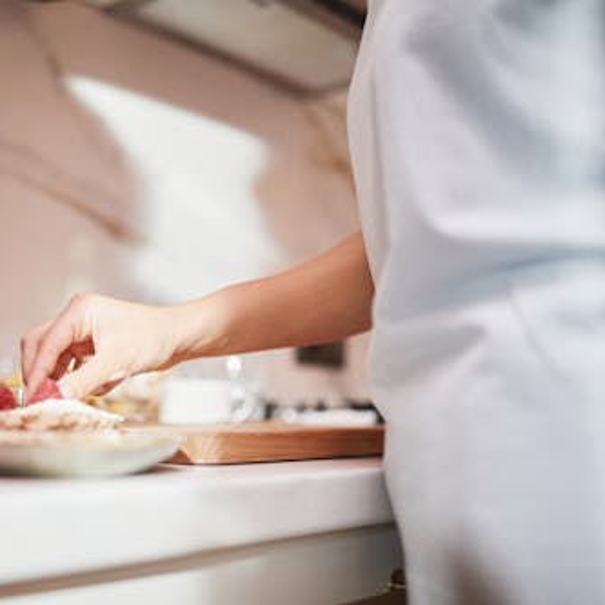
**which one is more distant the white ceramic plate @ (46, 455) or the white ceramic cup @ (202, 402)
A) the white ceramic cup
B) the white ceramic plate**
A

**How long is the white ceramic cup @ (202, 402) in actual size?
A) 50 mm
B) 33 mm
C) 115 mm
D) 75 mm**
C

